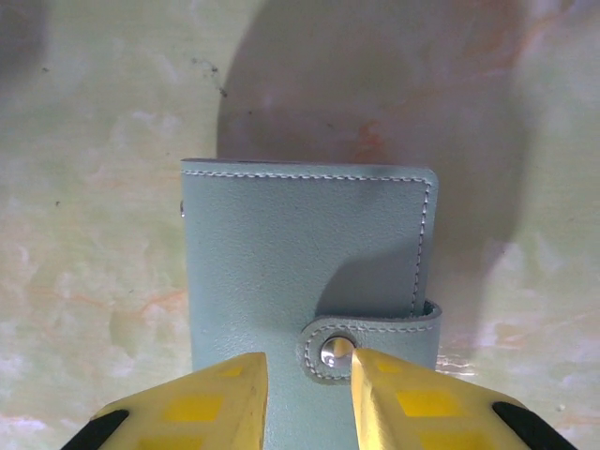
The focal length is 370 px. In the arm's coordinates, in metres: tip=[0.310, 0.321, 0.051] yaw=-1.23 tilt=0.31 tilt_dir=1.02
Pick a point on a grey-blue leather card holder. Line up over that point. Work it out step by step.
Grey-blue leather card holder: pixel (309, 253)
Spot straight below the gripper: (316, 347)
Gap right in the picture ≈ -0.002 m
Gap up in the picture ≈ 0.026 m
Picture right, in the arm's axes = (cos(yaw), sin(yaw)) = (cos(-1.23), sin(-1.23)) = (0.334, -0.942)
Picture up, in the arm's axes = (-sin(yaw), cos(yaw)) = (0.942, 0.334)
Move = gap right * picture right + gap up * picture up = -0.002 * (0.334, -0.942) + 0.026 * (0.942, 0.334) = (0.024, 0.011) m
Target = tip + move = (0.310, 0.321) + (0.024, 0.011) = (0.334, 0.332) m
Length of the move = sqrt(0.024^2 + 0.011^2) = 0.026 m
Lined up to begin with (within 0.02 m)? 0.026 >= 0.02, so no
